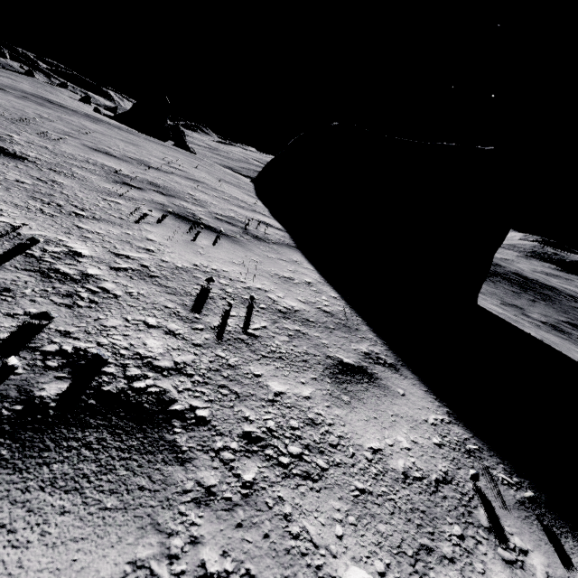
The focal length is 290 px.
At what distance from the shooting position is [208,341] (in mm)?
1524

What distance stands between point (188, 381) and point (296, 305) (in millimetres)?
1340

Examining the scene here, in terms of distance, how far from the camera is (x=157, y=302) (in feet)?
5.51

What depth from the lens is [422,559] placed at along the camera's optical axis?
0.93 metres

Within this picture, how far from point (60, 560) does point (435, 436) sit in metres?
1.59

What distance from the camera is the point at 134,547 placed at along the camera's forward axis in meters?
0.69

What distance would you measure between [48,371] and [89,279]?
750mm

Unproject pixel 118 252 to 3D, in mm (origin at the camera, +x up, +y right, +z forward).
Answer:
(264, -1229, 2086)

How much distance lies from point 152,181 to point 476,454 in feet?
18.4

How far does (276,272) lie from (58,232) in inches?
72.6

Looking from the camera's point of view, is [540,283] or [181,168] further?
[540,283]

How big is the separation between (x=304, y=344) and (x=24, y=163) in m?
3.83

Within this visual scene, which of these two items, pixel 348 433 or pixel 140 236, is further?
pixel 140 236

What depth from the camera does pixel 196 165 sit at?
425 inches

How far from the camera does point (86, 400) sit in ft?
3.20

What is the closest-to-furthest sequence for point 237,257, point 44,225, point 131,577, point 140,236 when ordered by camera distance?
point 131,577 < point 44,225 < point 140,236 < point 237,257

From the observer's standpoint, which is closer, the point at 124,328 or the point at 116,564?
the point at 116,564

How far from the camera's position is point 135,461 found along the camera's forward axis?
862 millimetres

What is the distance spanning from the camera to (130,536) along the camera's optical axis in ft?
2.31

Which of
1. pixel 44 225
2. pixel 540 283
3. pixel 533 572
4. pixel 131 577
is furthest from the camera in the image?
pixel 540 283

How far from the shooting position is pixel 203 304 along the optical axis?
1.86 m

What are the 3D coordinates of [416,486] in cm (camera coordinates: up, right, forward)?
(-81, 53, 119)

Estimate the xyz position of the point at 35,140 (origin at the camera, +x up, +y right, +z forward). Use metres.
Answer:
(2.36, -4.03, 4.59)
